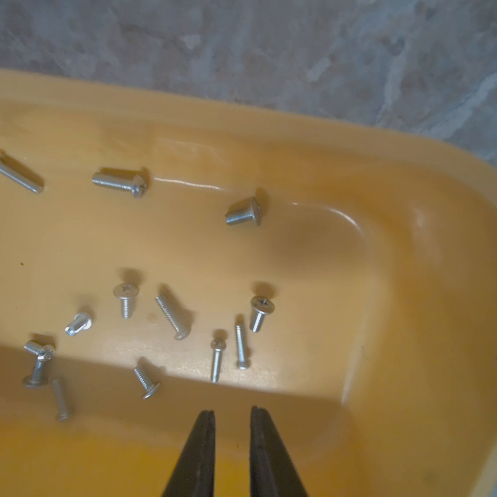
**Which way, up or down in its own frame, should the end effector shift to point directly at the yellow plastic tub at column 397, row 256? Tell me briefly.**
Move up.

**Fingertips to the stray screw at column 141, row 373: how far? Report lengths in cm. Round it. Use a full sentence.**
The straight-line distance between the gripper tips and the stray screw at column 141, row 373 is 8 centimeters.

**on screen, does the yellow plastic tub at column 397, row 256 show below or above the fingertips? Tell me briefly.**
The yellow plastic tub at column 397, row 256 appears above the fingertips in the 2D image.

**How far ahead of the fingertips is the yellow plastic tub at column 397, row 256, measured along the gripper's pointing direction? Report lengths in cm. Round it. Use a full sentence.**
Measured along the approach axis, the fingertips are short of the yellow plastic tub at column 397, row 256 by 5 centimeters.

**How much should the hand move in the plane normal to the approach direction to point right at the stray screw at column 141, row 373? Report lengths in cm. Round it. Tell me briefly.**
Go 5 centimeters to the left and 3 centimeters down.

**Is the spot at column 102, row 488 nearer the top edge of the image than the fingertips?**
No.

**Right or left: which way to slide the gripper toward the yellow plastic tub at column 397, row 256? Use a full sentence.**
The lateral correction needed for the yellow plastic tub at column 397, row 256 is to the right.

